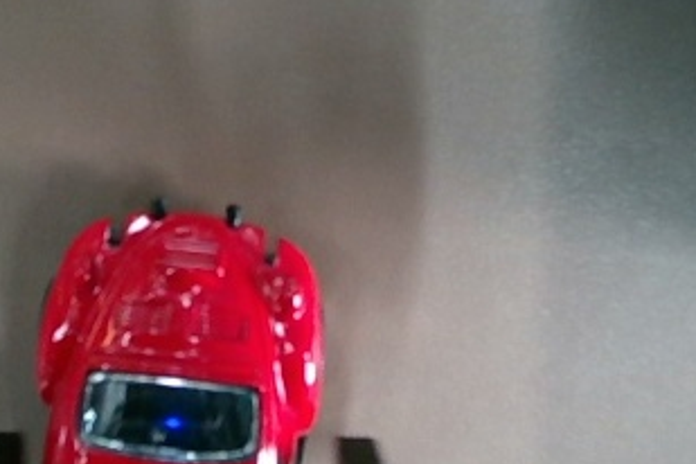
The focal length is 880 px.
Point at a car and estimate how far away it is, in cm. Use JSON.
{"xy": [179, 357], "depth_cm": 12.7}
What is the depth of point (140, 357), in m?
0.128
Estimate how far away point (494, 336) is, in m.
0.154
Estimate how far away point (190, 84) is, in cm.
13.9
